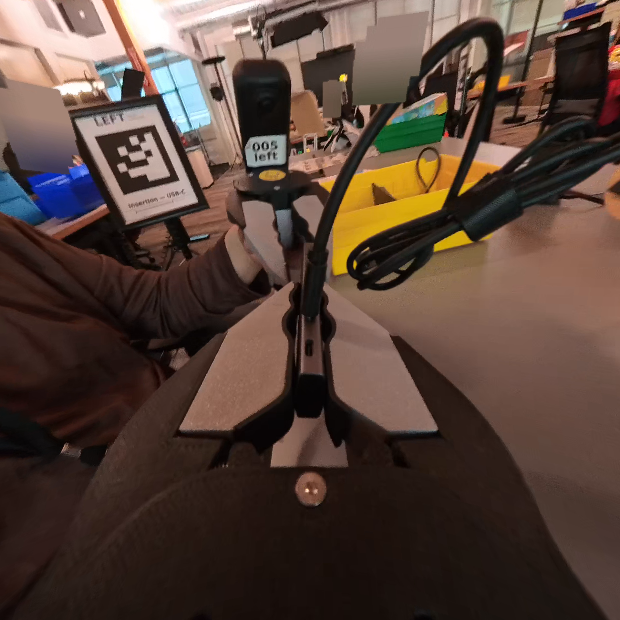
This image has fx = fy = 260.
Question: Can you tell me which is farther away, pixel x=602, y=395 or pixel x=274, y=323?
Answer: pixel x=602, y=395

Question: which is deeper pixel x=107, y=414 or pixel x=346, y=335
Answer: pixel x=107, y=414

Question: Which sits further from the lens, pixel x=307, y=130 or pixel x=136, y=568?
Answer: pixel x=307, y=130

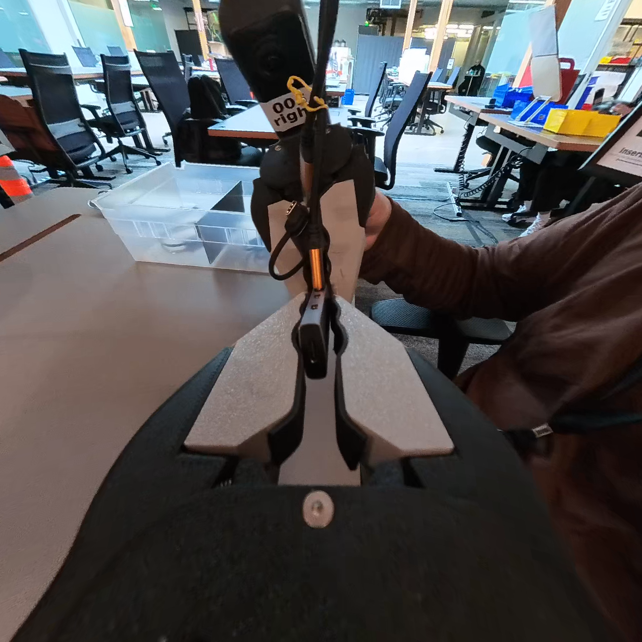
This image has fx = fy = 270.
Question: Can you tell me which is farther away, pixel x=489, y=231 or pixel x=335, y=249?
Answer: pixel x=489, y=231

Question: which is deeper pixel x=239, y=457 or pixel x=558, y=371
Answer: pixel x=558, y=371

Question: Which sits further from the lens, pixel x=38, y=330 or pixel x=30, y=150?
Answer: pixel x=30, y=150

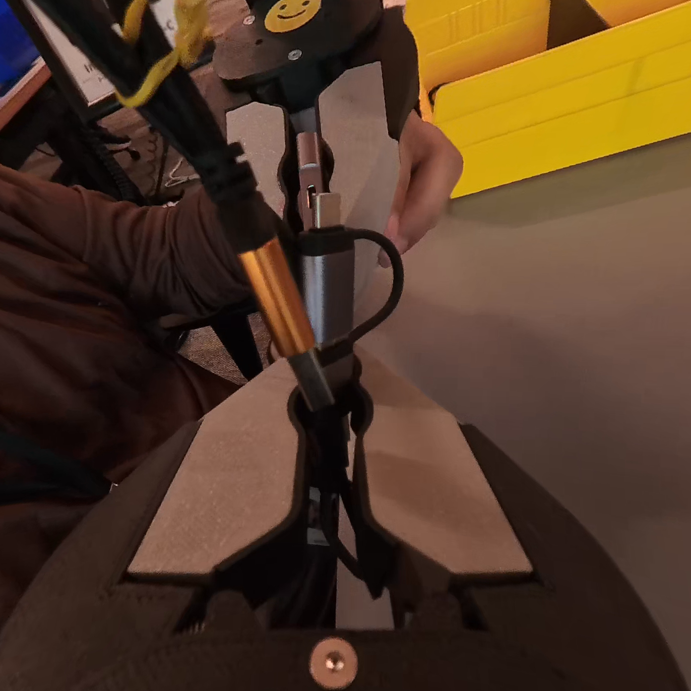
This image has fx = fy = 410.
Question: Can you tell me which is farther away, pixel x=176, y=571 or pixel x=74, y=324?
Answer: pixel x=74, y=324

Question: which is deeper pixel x=291, y=41 or pixel x=640, y=109
Answer: pixel x=640, y=109

Question: Which sits further from the lens, pixel x=3, y=500 or pixel x=74, y=548?
Answer: pixel x=3, y=500

